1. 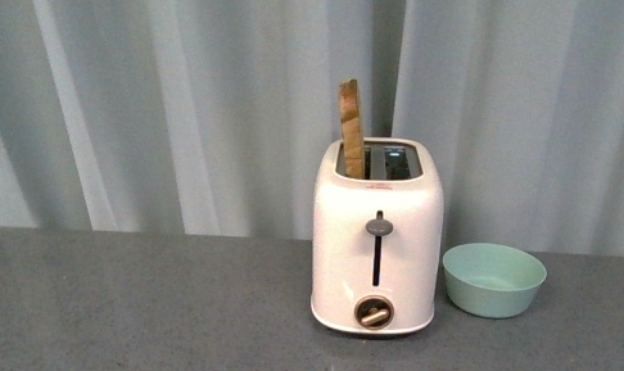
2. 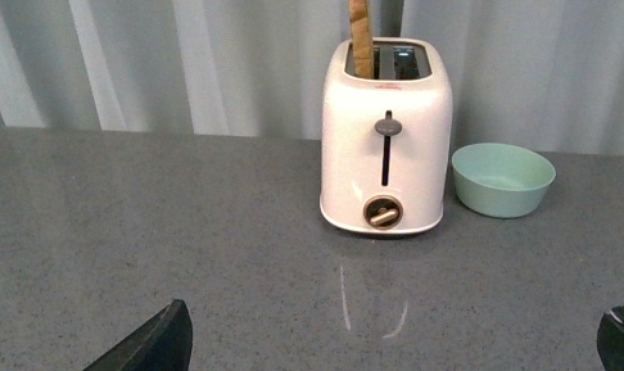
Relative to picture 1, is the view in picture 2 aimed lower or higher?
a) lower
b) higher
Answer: a
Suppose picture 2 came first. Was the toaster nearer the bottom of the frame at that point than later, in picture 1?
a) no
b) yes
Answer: a
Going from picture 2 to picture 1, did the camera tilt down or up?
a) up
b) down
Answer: a
